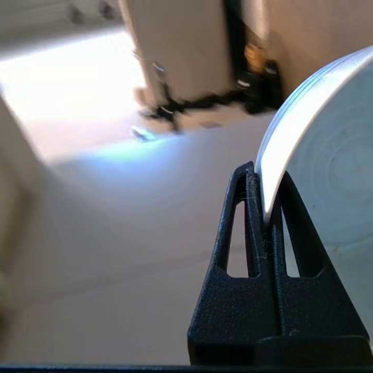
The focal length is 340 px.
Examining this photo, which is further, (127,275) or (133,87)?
(133,87)

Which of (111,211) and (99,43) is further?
(99,43)

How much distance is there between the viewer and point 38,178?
0.700m

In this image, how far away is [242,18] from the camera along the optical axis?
5.978ft

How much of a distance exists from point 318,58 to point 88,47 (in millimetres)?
2604

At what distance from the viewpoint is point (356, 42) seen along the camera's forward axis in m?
0.815

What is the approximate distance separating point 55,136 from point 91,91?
587mm

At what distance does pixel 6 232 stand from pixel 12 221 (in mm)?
25

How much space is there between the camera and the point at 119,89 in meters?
2.403

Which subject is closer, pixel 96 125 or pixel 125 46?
pixel 96 125

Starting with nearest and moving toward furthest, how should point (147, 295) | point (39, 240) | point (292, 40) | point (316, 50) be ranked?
point (147, 295), point (39, 240), point (316, 50), point (292, 40)

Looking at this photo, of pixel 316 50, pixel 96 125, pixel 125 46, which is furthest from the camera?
pixel 125 46

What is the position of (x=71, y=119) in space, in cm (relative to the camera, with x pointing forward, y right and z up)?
(214.4, -68.0, 40.0)

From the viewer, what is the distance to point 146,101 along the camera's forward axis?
2.214 m

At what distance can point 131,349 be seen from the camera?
0.387 m

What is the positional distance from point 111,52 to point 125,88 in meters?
0.795

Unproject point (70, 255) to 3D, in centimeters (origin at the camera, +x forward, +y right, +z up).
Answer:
(51.8, -16.7, -10.2)

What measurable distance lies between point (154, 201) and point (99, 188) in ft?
0.405

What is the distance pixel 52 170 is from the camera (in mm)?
716

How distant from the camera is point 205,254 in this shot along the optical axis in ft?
1.561

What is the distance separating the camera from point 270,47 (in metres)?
1.470

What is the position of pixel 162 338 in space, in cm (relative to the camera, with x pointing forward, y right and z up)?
(39.0, -2.7, -17.4)

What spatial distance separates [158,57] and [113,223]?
1.693m
